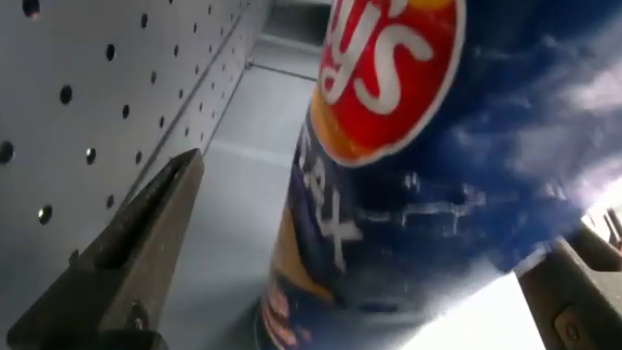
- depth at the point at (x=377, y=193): 0.06 m.
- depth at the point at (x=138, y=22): 0.12 m.
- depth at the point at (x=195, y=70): 0.20 m.
